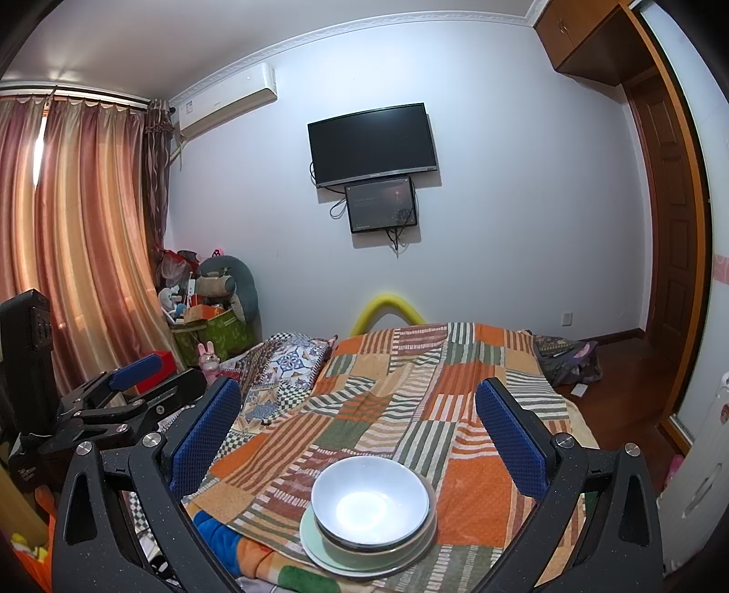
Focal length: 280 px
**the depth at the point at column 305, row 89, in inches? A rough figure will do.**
about 58 in

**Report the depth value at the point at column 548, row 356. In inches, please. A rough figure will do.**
about 54 in

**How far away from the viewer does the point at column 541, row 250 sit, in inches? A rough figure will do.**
about 58 in

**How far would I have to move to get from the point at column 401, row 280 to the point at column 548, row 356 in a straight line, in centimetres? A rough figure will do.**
about 104 cm

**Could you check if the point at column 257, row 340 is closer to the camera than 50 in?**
nope

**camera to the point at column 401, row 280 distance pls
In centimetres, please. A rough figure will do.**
about 172 cm

